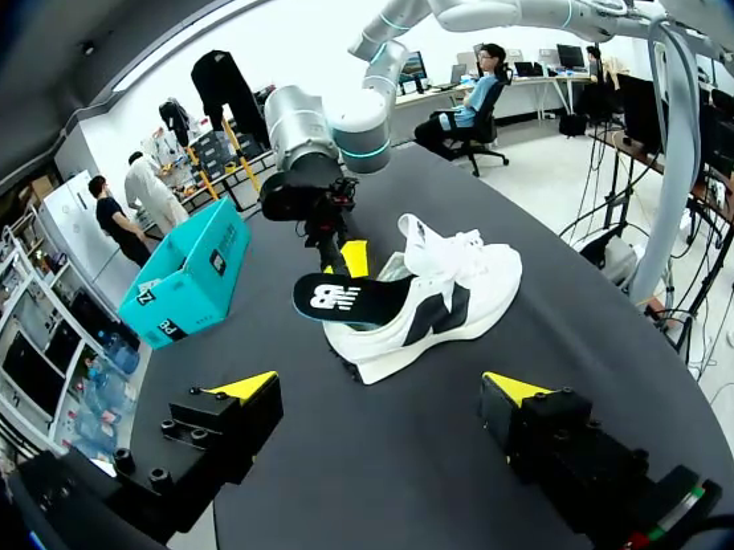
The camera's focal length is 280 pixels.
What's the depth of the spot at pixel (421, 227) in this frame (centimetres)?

29.8 cm.

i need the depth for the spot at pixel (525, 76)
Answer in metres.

2.341 m.

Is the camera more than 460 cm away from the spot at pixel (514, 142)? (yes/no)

No.

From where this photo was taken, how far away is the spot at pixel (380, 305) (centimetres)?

31.1 cm.

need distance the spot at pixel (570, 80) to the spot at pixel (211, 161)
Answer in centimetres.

454.8 cm.

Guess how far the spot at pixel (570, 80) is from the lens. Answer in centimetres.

227.1 cm.

